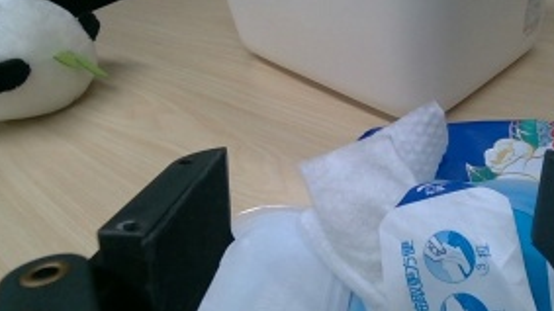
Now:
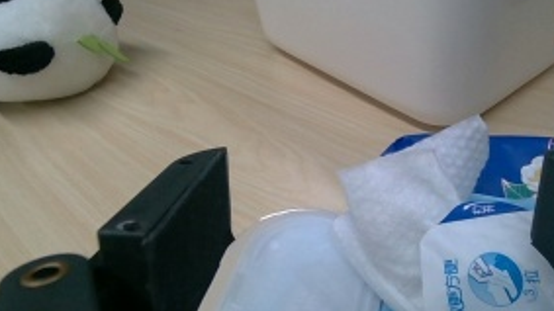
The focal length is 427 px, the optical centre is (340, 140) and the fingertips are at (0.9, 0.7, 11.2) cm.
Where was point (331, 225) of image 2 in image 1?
[299, 219]
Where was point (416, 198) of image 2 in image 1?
[375, 184]
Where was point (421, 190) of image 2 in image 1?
[380, 177]
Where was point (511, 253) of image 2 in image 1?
[463, 229]
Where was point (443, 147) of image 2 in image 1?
[402, 134]
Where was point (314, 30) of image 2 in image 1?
[286, 33]
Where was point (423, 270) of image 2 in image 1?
[383, 254]
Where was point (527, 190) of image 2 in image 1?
[490, 173]
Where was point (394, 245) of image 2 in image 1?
[356, 232]
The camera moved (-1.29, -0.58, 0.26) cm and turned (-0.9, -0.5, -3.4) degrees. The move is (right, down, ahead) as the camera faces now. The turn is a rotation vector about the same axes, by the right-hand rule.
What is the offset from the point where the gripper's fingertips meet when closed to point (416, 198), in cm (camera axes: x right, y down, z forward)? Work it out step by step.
In image 1: (375, 184)
Lens distortion: small
With the camera's turn undone = (375, 184) rotated by (0.9, 0.5, 3.4) degrees = (376, 179)
Parallax in x = 376 - 416 = -40 px
Pixels from centre = 376 - 340 = 36 px
Depth = (focal length * move right - pixels from centre * move ahead) / parallax = (427 * (-1.29) - 36 * 0.26) / (-40) = (-550.83 - 9.36) / (-40) = -560.19 / (-40) = 14.0 cm
Right of the camera = (x - centre x) * depth / focal length = (416 - 340) * 14.0 / 427 = 2.5 cm
Down from the camera = (y - centre y) * depth / focal length = (198 - 140) * 14.0 / 427 = 1.9 cm
Offset = (right, down, depth) - fingertips = (2.5, 1.9, 14.0) - (0.9, 0.7, 11.2) = (1.6, 1.2, 2.8) cm
Would the fingertips close on that exact spot? no
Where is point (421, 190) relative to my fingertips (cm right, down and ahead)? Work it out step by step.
In image 1: (380, 177)
Lens distortion: small
With the camera's turn undone = (380, 177) rotated by (0.9, 0.5, 3.4) degrees = (382, 173)
Parallax in x = 382 - 421 = -39 px
Pixels from centre = 382 - 340 = 42 px
Depth = (focal length * move right - pixels from centre * move ahead) / parallax = (427 * (-1.29) - 42 * 0.26) / (-39) = (-550.83 - 10.92) / (-39) = -561.75 / (-39) = 14.4 cm
Right of the camera = (x - centre x) * depth / focal length = (421 - 340) * 14.4 / 427 = 2.7 cm
Down from the camera = (y - centre y) * depth / focal length = (190 - 140) * 14.4 / 427 = 1.7 cm
Offset = (right, down, depth) - fingertips = (2.7, 1.7, 14.4) - (0.9, 0.7, 11.2) = (1.8, 1.0, 3.2) cm
Would the fingertips close on that exact spot? no
